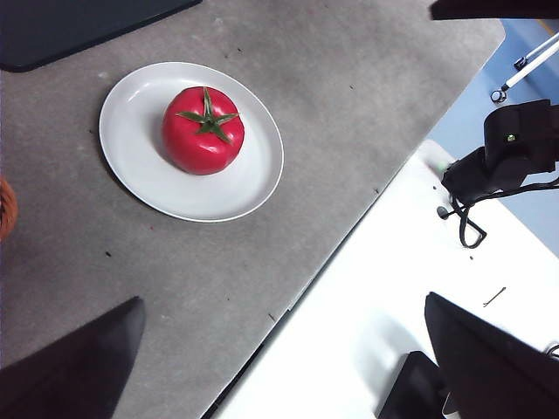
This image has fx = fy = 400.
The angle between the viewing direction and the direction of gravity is 34 degrees.
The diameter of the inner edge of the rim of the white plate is 6.9 inches.
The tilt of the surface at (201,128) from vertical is 63 degrees.
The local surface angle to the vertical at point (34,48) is 89 degrees.
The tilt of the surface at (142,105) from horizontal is 7 degrees.
